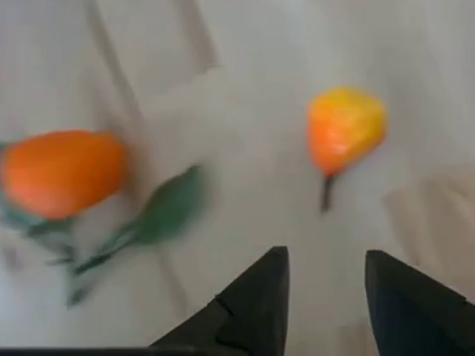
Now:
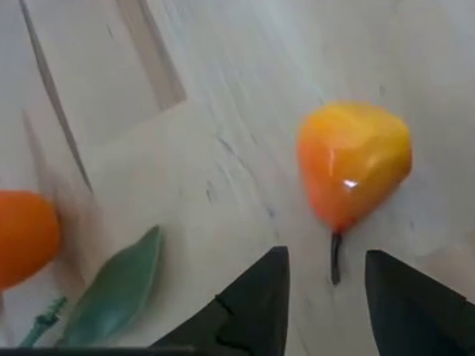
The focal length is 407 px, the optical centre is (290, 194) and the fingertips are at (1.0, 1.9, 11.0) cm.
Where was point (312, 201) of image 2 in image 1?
[314, 155]
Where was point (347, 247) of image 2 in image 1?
[335, 188]
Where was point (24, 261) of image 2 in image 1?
[109, 185]
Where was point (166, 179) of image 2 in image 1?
[205, 127]
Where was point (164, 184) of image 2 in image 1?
[204, 131]
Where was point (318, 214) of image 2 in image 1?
[317, 164]
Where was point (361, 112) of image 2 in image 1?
[353, 99]
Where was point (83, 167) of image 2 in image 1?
[139, 113]
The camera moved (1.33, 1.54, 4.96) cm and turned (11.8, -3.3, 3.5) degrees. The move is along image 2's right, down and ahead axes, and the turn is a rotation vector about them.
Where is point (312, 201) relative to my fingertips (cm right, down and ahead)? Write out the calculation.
Same point in image 1: (314, 155)
Lens distortion: small
Corrected for the turn = (314, 155) rotated by (-11.8, 3.3, -3.5) degrees = (338, 237)
Shift in y = 237 − 201 = 36 px
Pixels from centre = 237 − 194 = 43 px
Depth = (focal length × move down − pixels from centre × move ahead) / shift = (407 × 1.54 − 43 × 4.96) / 36 = (626.78 − 213.28) / 36 = 413.5 / 36 = 11.5 cm
Right of the camera = (x − centre x) × depth / focal length = (312 − 290) × 11.5 / 407 = 0.6 cm
Down from the camera = (y − centre y) × depth / focal length = (201 − 194) × 11.5 / 407 = 0.2 cm
From the fingertips = (right, down, depth) − fingertips = (0.6, 0.2, 11.5) − (1.0, 1.9, 11.0) = (-0.4, -1.7, 0.5) cm
If I closed now, would that point be between the fingertips? maybe
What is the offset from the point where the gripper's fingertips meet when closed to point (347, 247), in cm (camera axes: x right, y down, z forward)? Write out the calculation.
Same point in image 1: (335, 188)
Lens distortion: small
Corrected for the turn = (335, 188) rotated by (-11.8, 3.3, -3.5) degrees = (362, 269)
Shift in y = 269 − 247 = 22 px
Pixels from centre = 269 − 194 = 75 px
Depth = (focal length × move down − pixels from centre × move ahead) / shift = (407 × 1.54 − 75 × 4.96) / 22 = (626.78 − 372) / 22 = 254.78 / 22 = 11.6 cm
Right of the camera = (x − centre x) × depth / focal length = (347 − 290) × 11.6 / 407 = 1.6 cm
Down from the camera = (y − centre y) × depth / focal length = (247 − 194) × 11.6 / 407 = 1.5 cm
From the fingertips = (right, down, depth) − fingertips = (1.6, 1.5, 11.6) − (1.0, 1.9, 11.0) = (0.6, -0.4, 0.6) cm
If I closed now, would that point be between the fingertips? maybe
